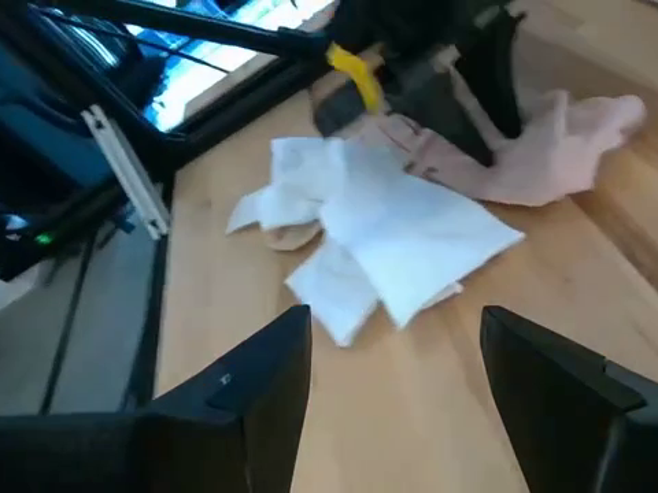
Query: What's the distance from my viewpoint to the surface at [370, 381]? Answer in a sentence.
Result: Measured from the camera, the surface at [370, 381] is 249 millimetres away.
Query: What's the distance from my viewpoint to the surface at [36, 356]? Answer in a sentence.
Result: Measured from the camera, the surface at [36, 356] is 2284 millimetres away.
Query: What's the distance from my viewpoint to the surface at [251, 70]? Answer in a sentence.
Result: Measured from the camera, the surface at [251, 70] is 582 millimetres away.
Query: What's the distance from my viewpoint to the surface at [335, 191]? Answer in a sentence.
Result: Measured from the camera, the surface at [335, 191] is 307 millimetres away.
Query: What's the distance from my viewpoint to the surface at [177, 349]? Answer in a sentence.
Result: Measured from the camera, the surface at [177, 349] is 353 millimetres away.
